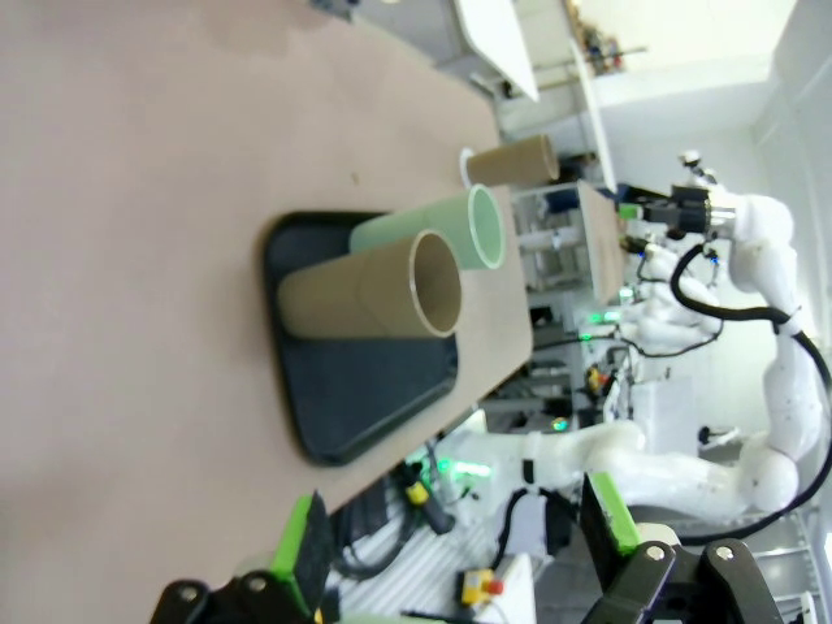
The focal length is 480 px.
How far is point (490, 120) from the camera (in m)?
1.00
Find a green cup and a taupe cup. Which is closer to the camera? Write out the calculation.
Green cup: pixel (466, 217), depth ~ 44.7 cm
Taupe cup: pixel (397, 289), depth ~ 35.0 cm
Comparison: 35.0 < 44.7
Closer to the camera: taupe cup
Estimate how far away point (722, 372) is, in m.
3.71
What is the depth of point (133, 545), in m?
0.28
